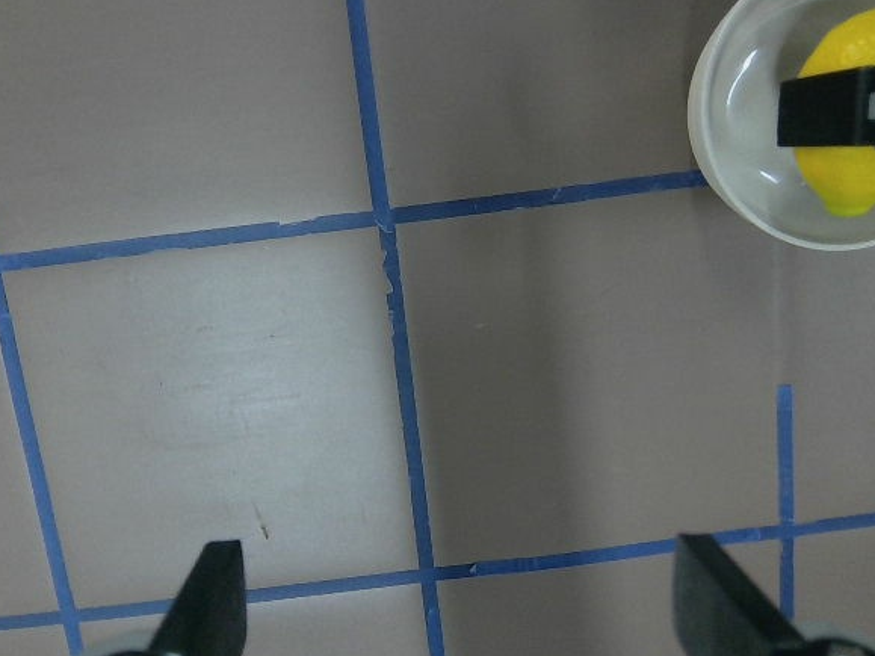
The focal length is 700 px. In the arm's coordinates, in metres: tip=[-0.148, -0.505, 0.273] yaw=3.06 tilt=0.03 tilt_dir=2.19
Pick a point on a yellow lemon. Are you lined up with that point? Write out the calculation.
Yellow lemon: at (840, 176)
Where the gripper would land: (413, 331)
Offset right in the image ~ 0.216 m
Offset up in the image ~ 0.089 m
Image right, in the arm's axes = (cos(yaw), sin(yaw)) = (cos(3.06), sin(3.06)) = (-0.997, 0.082)
Image up, in the arm's axes = (-sin(yaw), cos(yaw)) = (-0.082, -0.997)
Move = offset right * image right + offset up * image up = 0.216 * (-0.997, 0.082) + 0.089 * (-0.082, -0.997) = (-0.223, -0.071) m
Goal = tip + move = (-0.148, -0.505) + (-0.223, -0.071) = (-0.371, -0.576) m
Distance to move = sqrt((-0.223)**2 + (-0.071)**2) = 0.234 m
Lined up (within 0.02 m)? 0.234 >= 0.02, so no
